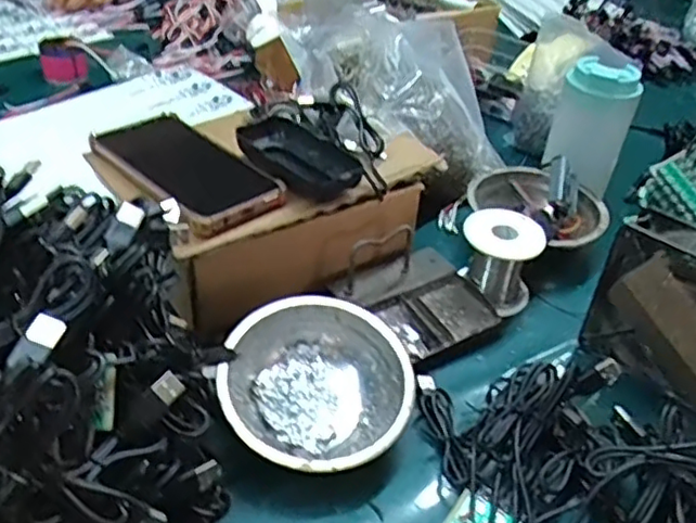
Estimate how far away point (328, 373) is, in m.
0.433
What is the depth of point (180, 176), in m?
0.528
